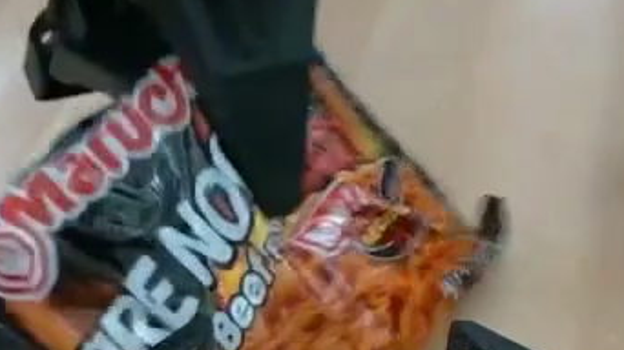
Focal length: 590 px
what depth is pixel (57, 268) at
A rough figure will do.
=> approx. 0.12 meters
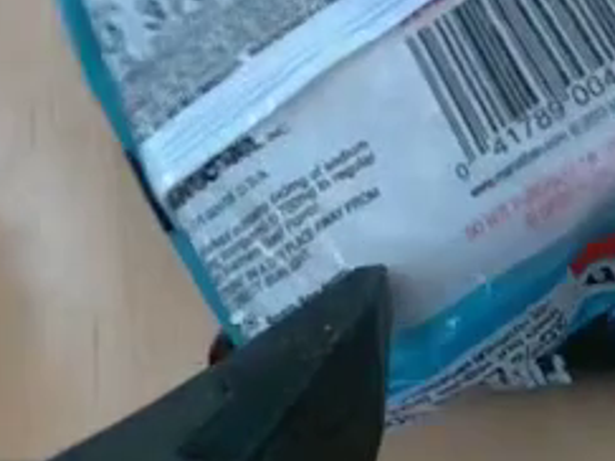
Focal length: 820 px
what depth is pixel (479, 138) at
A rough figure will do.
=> approx. 0.11 meters
